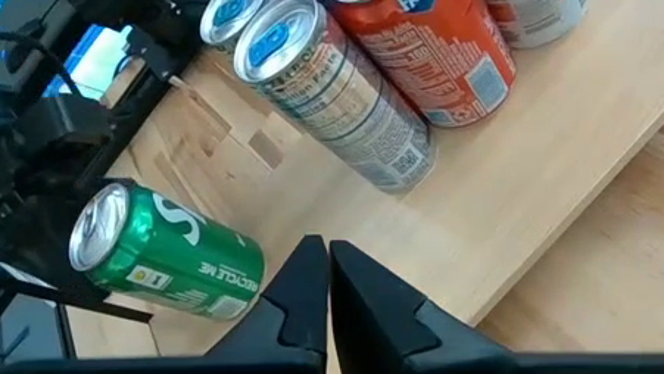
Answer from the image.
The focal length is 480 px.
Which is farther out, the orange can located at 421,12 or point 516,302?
point 516,302
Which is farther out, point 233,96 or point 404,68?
point 233,96
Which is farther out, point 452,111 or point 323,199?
point 323,199
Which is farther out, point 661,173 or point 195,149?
point 195,149
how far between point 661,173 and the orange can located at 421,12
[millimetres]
168mm
